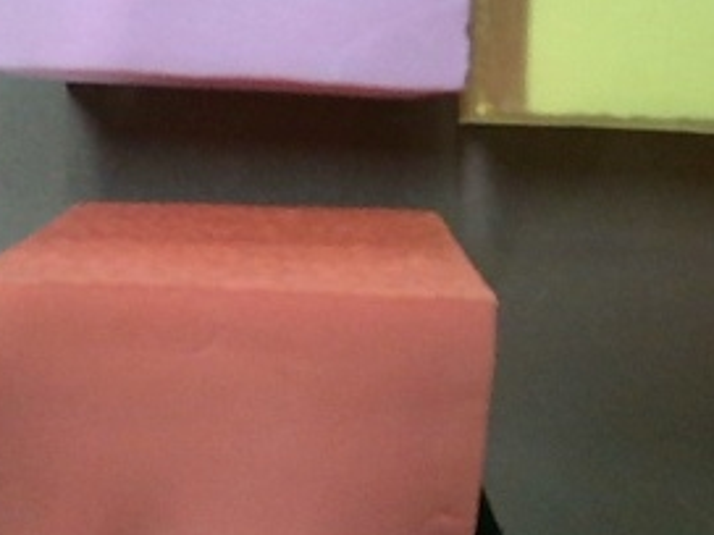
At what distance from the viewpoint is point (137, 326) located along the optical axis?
110 millimetres

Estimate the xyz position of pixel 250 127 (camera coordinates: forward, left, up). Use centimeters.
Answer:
(17.9, 1.9, 2.5)

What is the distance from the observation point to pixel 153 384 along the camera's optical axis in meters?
0.112

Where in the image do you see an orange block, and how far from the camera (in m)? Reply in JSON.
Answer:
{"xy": [219, 468], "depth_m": 0.115}

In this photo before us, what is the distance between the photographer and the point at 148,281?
10.9 centimetres

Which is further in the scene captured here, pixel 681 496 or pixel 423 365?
pixel 681 496

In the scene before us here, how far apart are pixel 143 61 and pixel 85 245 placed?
27 mm

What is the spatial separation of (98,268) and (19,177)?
7.0 cm

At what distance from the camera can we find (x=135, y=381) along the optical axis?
0.112m

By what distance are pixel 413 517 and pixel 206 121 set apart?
0.286 feet

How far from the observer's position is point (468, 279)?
0.392 ft

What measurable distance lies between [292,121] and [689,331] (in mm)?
80

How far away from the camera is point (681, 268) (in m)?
0.186

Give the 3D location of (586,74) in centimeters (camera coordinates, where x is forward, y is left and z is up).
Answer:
(12.2, -2.8, 2.3)

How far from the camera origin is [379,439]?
11.5 centimetres

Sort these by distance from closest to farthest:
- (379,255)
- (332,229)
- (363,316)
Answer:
(363,316)
(379,255)
(332,229)

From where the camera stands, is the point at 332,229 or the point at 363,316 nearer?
the point at 363,316

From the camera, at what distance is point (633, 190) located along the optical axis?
0.603 feet
